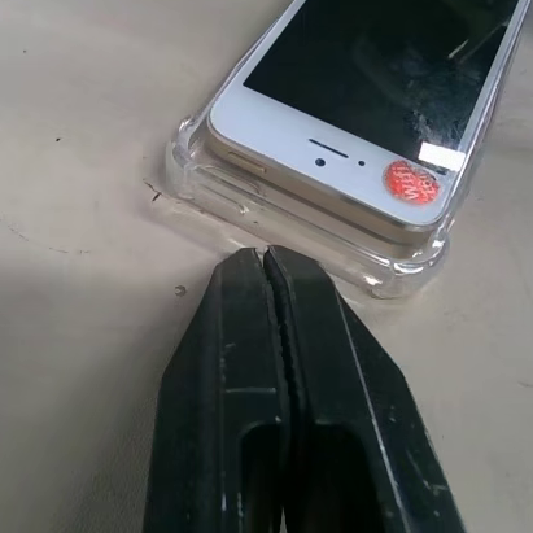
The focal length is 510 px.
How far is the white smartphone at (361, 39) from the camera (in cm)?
12.8
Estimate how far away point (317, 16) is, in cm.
13.2
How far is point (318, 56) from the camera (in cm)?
12.5
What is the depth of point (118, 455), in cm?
8.0
